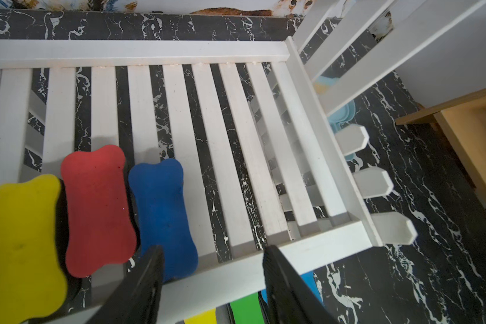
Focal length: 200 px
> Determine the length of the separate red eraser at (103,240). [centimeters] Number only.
6.5
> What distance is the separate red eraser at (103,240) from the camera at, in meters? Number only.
0.112
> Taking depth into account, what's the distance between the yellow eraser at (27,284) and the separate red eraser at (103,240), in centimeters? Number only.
3.8
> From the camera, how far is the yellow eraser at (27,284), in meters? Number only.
0.100
